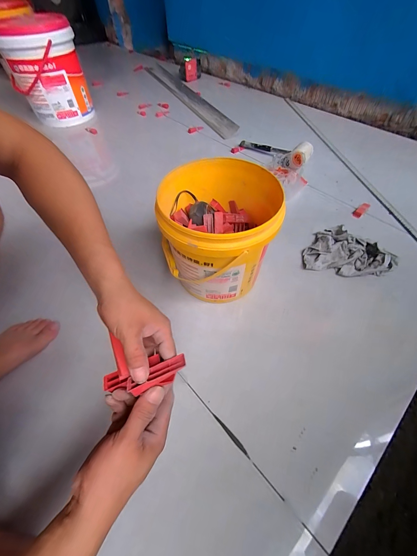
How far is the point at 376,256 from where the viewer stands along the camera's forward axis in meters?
0.623

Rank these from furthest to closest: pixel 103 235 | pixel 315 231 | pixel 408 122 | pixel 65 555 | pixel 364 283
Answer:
pixel 408 122 → pixel 315 231 → pixel 364 283 → pixel 103 235 → pixel 65 555

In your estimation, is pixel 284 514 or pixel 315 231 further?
pixel 315 231

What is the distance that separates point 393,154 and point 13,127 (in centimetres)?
134.7

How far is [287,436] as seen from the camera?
0.433m

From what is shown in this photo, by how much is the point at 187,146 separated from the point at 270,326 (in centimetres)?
98.5

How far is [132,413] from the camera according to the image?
265 mm

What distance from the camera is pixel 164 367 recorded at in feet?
0.958

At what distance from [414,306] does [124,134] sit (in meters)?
1.427

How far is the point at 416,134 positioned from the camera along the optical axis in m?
1.083

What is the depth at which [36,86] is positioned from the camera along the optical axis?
3.282ft

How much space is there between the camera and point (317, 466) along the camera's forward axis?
1.310 ft

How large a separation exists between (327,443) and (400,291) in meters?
0.408

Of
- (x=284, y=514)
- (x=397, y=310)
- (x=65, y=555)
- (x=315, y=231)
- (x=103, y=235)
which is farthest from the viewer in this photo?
(x=315, y=231)

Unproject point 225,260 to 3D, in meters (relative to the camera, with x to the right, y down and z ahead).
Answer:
(0.030, -0.032, 0.432)

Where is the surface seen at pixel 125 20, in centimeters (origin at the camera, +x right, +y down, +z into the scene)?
(-62.0, -191.5, 176.7)

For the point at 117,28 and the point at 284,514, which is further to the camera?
the point at 117,28

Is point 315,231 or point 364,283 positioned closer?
point 364,283

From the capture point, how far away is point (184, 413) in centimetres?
45.4

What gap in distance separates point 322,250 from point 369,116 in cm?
103.1

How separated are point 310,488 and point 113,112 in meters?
1.730

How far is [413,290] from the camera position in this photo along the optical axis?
590 millimetres

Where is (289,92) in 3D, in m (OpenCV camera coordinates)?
(0.464, -1.070, 1.371)
